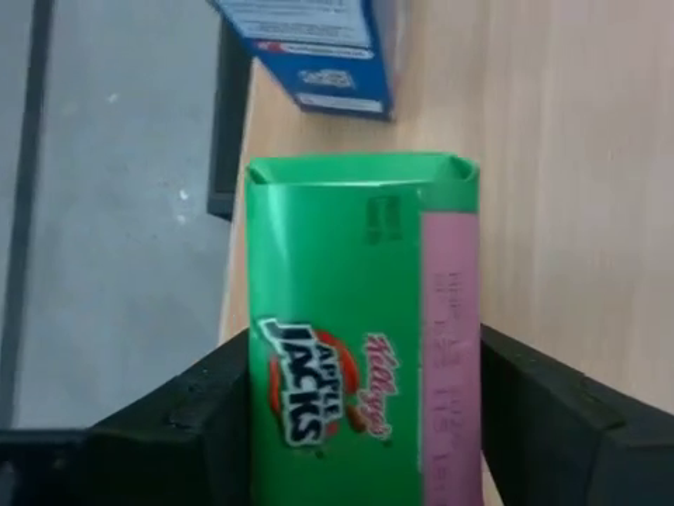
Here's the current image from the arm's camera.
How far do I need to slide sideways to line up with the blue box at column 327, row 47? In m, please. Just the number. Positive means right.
-0.010
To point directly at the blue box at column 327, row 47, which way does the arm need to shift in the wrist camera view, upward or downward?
up
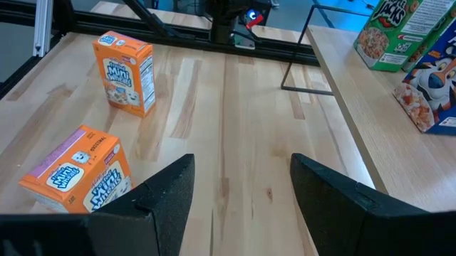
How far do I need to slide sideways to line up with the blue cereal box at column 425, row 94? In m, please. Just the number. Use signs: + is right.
0.212
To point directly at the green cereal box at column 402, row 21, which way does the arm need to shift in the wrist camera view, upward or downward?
up
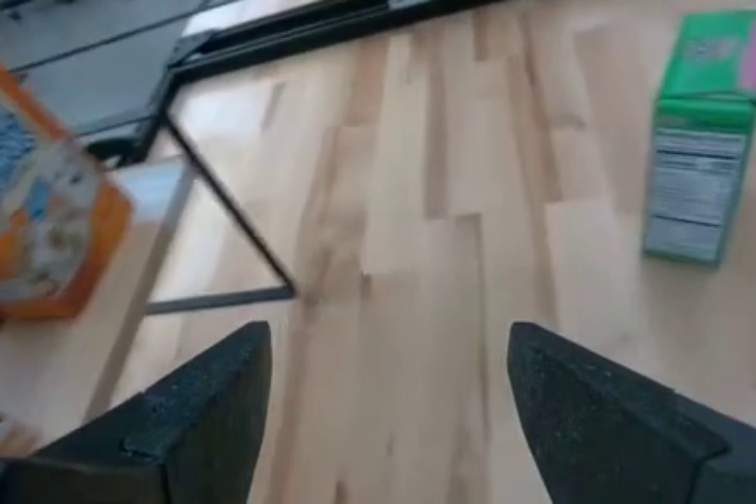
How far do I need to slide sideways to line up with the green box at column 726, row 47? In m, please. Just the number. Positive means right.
0.168
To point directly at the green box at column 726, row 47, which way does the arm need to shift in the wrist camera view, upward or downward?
up
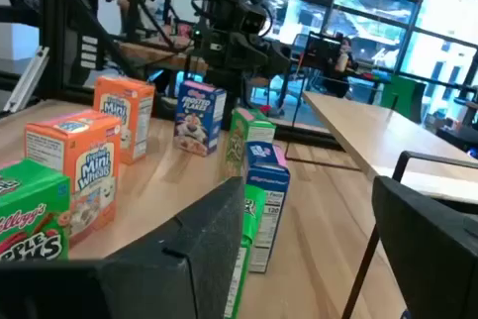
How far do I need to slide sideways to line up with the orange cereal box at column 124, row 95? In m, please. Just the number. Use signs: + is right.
-0.248
